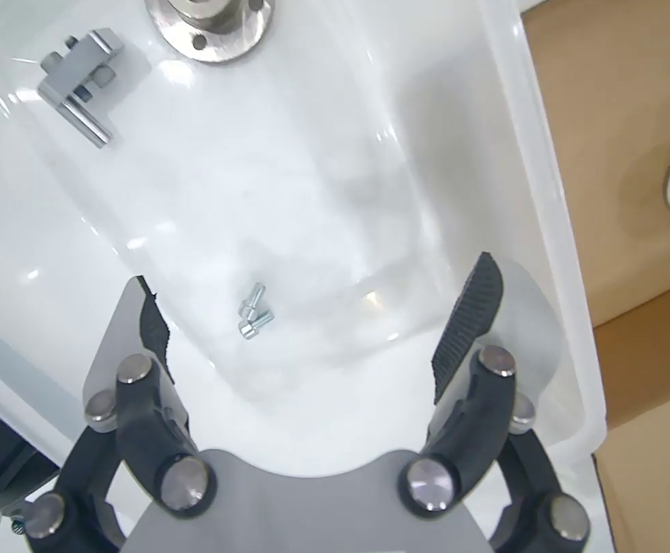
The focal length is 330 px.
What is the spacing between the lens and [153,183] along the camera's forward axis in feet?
0.570

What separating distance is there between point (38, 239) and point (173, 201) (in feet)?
0.281

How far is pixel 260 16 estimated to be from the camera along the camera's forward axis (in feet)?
0.457

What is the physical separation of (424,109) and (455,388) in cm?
13.7

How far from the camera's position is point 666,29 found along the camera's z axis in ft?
0.497

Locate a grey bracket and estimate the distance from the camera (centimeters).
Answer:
(79, 81), 13.3 centimeters

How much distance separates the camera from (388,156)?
17.6cm

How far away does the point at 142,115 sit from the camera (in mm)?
157

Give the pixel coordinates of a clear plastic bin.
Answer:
(529,109)

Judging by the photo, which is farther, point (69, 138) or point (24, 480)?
point (24, 480)

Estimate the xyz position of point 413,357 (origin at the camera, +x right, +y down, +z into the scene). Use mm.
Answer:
(55, 59, 244)

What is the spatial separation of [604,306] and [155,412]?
0.278 m

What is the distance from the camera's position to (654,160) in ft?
0.613

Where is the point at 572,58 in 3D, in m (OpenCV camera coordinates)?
(0.126, -0.114, 0.159)

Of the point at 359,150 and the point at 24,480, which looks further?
the point at 24,480

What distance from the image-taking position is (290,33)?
0.475 ft

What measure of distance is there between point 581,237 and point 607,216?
0.020 m

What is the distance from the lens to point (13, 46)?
0.443 ft

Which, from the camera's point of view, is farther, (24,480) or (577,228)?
(24,480)
